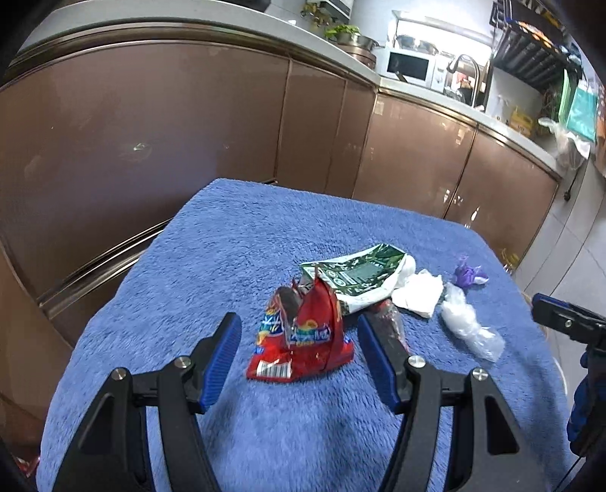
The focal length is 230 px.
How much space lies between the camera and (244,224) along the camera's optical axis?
302mm

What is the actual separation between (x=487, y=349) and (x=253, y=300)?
24.5 cm

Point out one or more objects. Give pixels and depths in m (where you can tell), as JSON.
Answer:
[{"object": "white tissue", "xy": [419, 290], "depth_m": 0.232}, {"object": "blue towel", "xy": [227, 265], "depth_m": 0.239}, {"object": "red snack wrapper", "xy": [303, 337], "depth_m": 0.136}, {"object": "purple wrapper", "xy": [470, 274], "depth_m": 0.241}, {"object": "green-and-white carton", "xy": [356, 278], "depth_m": 0.227}, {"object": "clear plastic bag", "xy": [470, 322]}]

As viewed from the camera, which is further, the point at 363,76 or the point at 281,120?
the point at 363,76

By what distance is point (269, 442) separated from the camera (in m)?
0.116

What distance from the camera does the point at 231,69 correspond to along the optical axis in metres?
0.283

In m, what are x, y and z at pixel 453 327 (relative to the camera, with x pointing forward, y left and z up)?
(0.190, -0.157, -0.073)

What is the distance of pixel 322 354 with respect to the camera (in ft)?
0.474

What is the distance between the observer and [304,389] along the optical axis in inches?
5.92

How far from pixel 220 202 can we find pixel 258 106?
0.709 feet

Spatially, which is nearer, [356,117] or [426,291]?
[426,291]

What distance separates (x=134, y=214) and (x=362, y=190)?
37.69 inches

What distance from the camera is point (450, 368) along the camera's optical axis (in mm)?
168

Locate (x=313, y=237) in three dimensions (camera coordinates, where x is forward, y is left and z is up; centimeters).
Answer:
(29.9, -1.9, 2.3)

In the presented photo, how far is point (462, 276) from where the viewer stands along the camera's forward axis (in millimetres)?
243

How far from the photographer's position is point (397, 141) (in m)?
0.827

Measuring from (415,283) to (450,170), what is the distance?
79.7 centimetres

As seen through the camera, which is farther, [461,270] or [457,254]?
[457,254]
